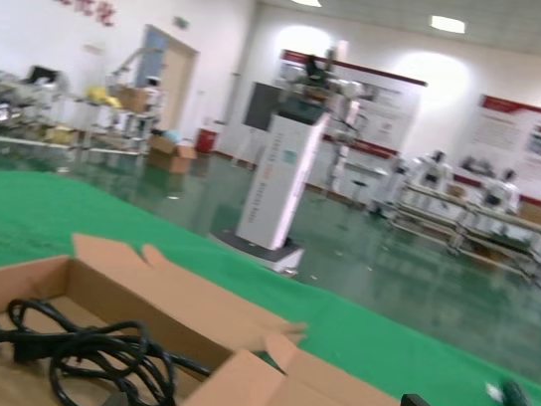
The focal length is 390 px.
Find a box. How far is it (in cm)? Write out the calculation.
Pixel: (169, 156)
Endpoints: (150, 150), (191, 162)
Span in pixels = sqrt((191 - 150)^2 + (162 - 150)^2) = 43 px
True span: about 58.7 cm
Distance = focal length * true span / span in pixels = 390 * 58.7 / 43 = 532.4 cm
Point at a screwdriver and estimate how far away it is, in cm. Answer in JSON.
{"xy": [516, 402], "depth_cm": 52.8}
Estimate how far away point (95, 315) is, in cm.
46.6
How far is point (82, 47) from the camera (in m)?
4.979
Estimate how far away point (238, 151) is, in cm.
695.2
